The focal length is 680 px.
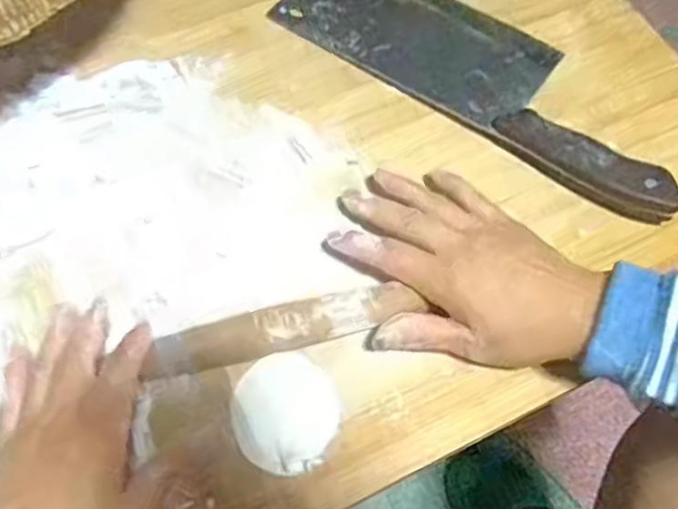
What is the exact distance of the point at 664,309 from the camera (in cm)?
34.6

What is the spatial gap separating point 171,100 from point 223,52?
0.057 metres

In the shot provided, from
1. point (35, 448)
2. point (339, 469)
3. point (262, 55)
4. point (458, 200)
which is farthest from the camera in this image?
point (262, 55)

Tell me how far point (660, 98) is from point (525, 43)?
0.107 metres

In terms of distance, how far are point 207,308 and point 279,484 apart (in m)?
0.119

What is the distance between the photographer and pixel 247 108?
495 mm

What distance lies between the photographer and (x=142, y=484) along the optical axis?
1.060 ft

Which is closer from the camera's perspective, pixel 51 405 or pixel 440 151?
pixel 51 405

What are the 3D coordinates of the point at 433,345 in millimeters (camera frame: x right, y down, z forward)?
(55, 53, 398)

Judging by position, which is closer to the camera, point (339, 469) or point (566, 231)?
point (339, 469)

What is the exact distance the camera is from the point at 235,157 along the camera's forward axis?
0.477 meters

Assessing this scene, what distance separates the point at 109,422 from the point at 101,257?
13.5 cm

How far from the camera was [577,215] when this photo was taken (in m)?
0.461

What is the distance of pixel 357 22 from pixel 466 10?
85 mm

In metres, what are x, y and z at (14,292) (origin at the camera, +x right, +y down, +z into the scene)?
(-0.199, 0.024, 0.420)

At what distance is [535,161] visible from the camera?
1.537ft

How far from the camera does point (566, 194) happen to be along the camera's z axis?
464 mm

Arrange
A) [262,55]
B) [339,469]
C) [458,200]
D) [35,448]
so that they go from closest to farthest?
[35,448]
[339,469]
[458,200]
[262,55]

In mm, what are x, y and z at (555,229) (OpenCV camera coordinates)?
(146, -17, 464)

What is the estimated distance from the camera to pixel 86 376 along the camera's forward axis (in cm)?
34.4

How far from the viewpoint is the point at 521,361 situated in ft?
1.245

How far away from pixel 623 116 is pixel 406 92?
0.528ft

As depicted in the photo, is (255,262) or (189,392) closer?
(189,392)
